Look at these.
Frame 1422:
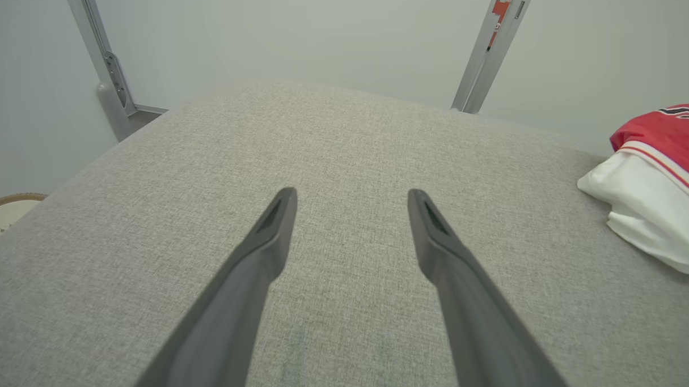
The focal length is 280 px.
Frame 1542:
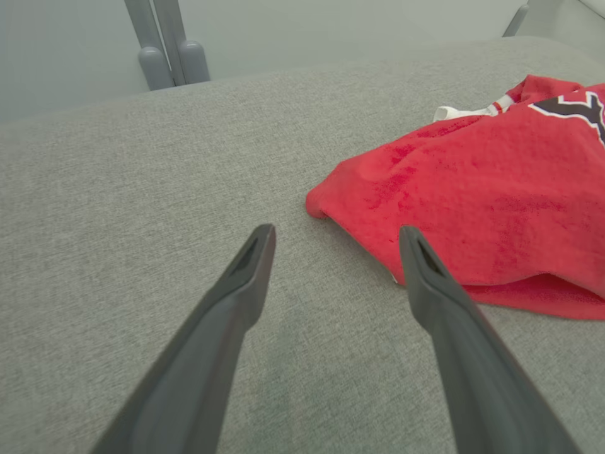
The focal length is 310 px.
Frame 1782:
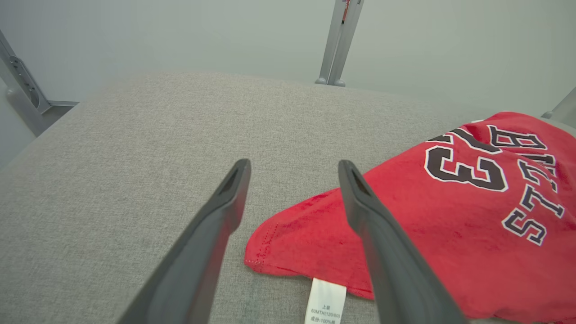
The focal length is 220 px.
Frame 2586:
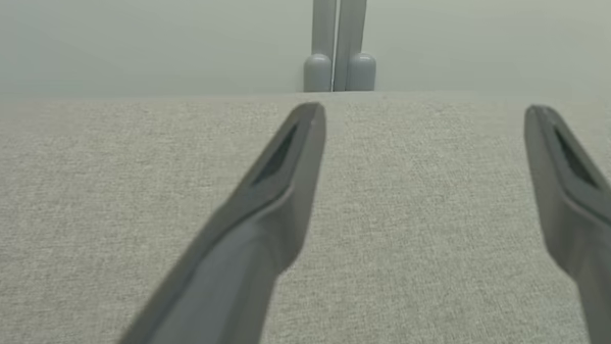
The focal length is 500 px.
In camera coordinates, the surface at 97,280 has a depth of 26.7 centimeters.
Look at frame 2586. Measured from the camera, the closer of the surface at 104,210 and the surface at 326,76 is the surface at 104,210.
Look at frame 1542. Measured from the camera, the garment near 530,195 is 15.4 centimeters away.
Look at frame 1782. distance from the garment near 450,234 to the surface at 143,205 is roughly 28.4 centimeters
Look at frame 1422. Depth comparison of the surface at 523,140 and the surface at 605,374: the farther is the surface at 523,140.
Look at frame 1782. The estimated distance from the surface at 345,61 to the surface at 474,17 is 39.5 centimeters.
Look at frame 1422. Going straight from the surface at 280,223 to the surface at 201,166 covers 20.5 centimeters.
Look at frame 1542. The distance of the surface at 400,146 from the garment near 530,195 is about 7.9 centimeters.
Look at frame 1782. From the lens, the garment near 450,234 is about 19.2 centimeters away.
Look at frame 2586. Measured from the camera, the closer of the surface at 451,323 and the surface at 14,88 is the surface at 451,323.
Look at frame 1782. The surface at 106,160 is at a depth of 23.7 centimeters.
